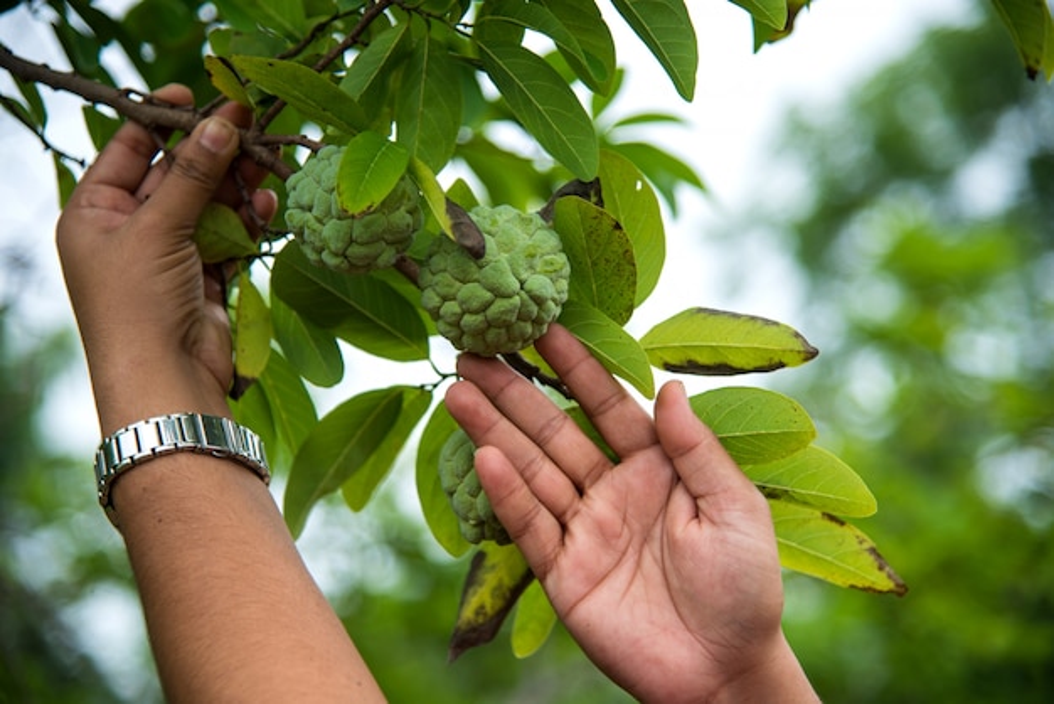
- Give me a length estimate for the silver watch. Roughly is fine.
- In real life, the silver watch is about 0.07 metres long.
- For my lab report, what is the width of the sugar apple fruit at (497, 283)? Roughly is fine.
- The sugar apple fruit at (497, 283) measures 0.06 metres across.
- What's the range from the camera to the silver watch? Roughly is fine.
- The depth of the silver watch is 0.69 metres.
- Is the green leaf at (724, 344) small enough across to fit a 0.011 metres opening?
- Nope
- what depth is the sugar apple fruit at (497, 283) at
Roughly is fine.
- Relative to the camera, the sugar apple fruit at (497, 283) sits at a depth of 0.63 metres.
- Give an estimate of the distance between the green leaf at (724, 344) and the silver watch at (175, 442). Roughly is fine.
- The green leaf at (724, 344) and the silver watch at (175, 442) are 0.23 metres apart.
